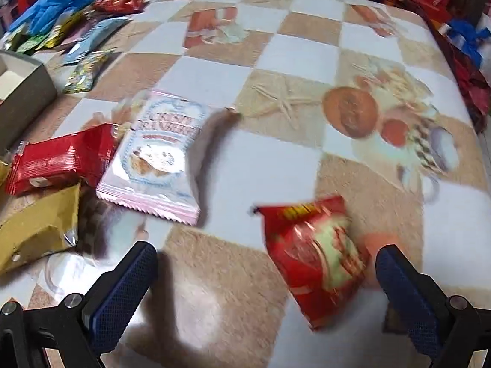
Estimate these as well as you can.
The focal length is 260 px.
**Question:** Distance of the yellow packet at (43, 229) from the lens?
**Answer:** approximately 92 millimetres

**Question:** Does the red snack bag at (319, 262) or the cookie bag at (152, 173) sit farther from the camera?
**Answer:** the cookie bag

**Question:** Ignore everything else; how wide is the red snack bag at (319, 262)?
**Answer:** approximately 27 millimetres

